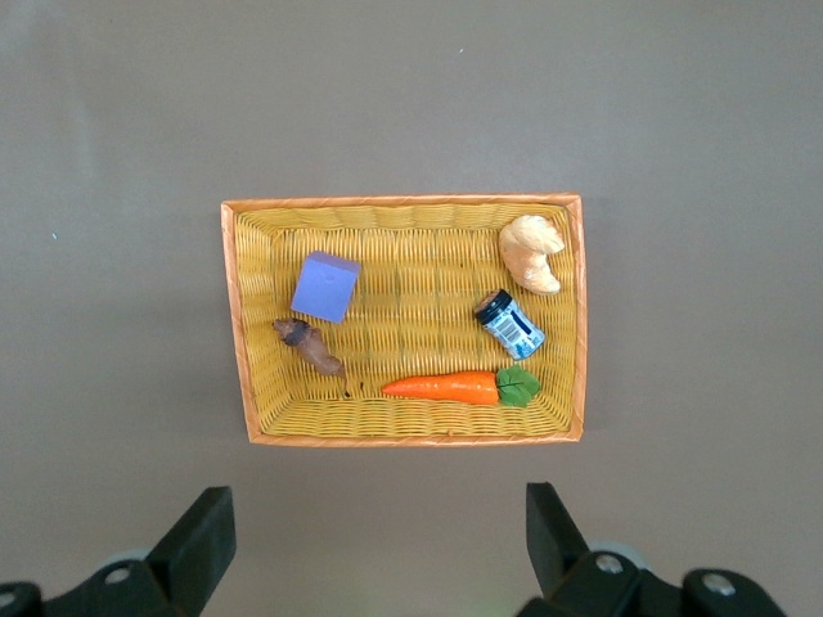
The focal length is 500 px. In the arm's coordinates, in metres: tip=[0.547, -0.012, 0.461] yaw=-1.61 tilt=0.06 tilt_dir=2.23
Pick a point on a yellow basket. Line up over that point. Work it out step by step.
Yellow basket: at (238, 320)
Going straight down, the gripper lands at: (420, 301)
Offset right in the image ~ -0.201 m
Offset up in the image ~ -0.012 m
Image right, in the arm's axes = (cos(yaw), sin(yaw)) = (cos(-1.61), sin(-1.61)) = (-0.039, -0.999)
Image up, in the arm's axes = (-sin(yaw), cos(yaw)) = (0.999, -0.039)
Move = offset right * image right + offset up * image up = -0.201 * (-0.039, -0.999) + (-0.012) * (0.999, -0.039) = (-0.004, 0.201) m
Target = tip + move = (0.547, -0.012) + (-0.004, 0.201) = (0.543, 0.189) m
Length of the move = sqrt((-0.004)**2 + 0.201**2) = 0.201 m
Lined up before the move (within 0.02 m)? 0.201 >= 0.02, so no
